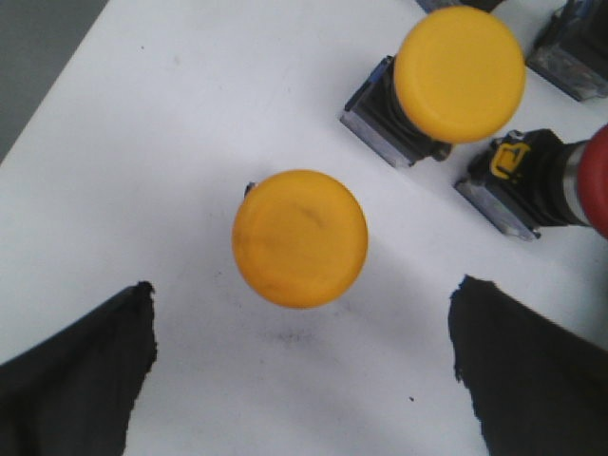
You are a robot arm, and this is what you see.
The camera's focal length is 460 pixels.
What's the grasp width for the yellow button at (299, 238)?

Approximately 38 mm.

